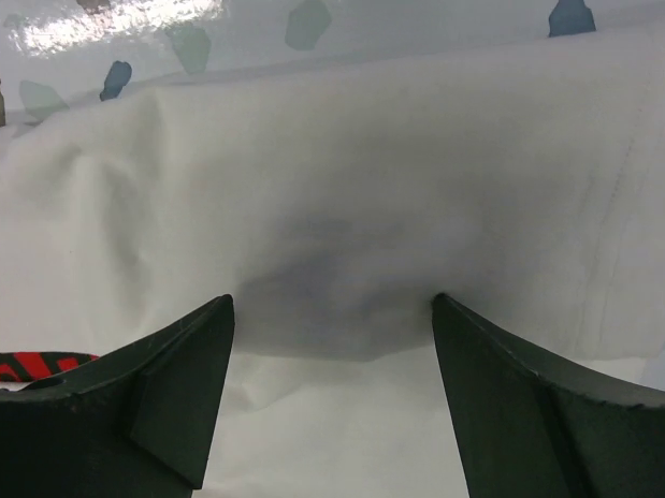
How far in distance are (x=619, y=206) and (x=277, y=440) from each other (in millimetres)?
169

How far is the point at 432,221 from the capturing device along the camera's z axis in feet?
0.447

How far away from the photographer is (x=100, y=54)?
0.412 ft

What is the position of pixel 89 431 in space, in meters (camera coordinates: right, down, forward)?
(-0.036, 0.027, 0.063)

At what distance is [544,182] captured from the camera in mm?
125

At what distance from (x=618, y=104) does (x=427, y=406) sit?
0.427 ft

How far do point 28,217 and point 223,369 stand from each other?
95mm

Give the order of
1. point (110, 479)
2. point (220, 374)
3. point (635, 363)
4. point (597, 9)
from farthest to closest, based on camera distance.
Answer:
point (635, 363) → point (220, 374) → point (597, 9) → point (110, 479)

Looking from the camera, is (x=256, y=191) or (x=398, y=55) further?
(x=256, y=191)

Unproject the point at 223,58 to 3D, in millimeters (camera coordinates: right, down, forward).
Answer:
(-31, -55, 122)

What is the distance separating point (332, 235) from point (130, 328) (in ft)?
0.311

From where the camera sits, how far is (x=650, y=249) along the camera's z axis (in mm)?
132

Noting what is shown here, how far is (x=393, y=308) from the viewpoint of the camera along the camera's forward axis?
15.5 centimetres

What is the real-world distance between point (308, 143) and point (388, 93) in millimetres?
27

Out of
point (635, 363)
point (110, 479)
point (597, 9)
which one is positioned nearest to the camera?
point (110, 479)

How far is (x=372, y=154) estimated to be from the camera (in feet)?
0.418

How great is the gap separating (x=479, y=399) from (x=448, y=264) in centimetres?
5.3

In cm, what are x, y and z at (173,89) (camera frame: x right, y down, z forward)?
(-4.7, -4.8, 12.7)

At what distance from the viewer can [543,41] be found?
0.109 m

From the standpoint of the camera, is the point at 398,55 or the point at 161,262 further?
the point at 161,262

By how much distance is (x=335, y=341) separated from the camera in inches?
6.56

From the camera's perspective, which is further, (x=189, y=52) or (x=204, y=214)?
(x=204, y=214)

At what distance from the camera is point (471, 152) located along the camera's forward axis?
124mm
